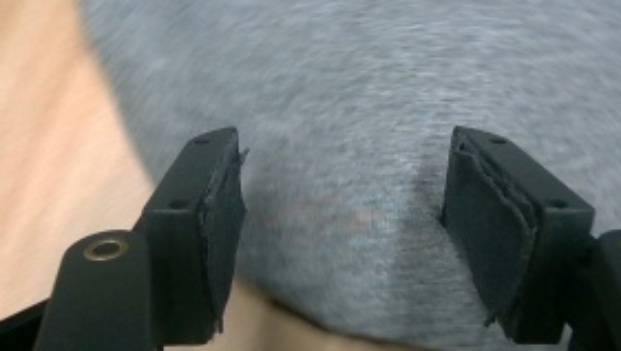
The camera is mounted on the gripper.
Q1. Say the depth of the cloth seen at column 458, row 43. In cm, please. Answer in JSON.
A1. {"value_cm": 11.6}

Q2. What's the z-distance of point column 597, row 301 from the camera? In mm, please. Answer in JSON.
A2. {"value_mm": 65}

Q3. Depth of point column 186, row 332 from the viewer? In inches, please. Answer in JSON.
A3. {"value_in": 3.0}

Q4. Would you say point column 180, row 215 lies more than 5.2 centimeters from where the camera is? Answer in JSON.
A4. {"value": true}

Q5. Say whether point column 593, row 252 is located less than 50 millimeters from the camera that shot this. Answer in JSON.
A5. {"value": false}

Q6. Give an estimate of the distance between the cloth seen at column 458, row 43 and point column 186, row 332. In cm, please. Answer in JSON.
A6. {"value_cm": 8.9}

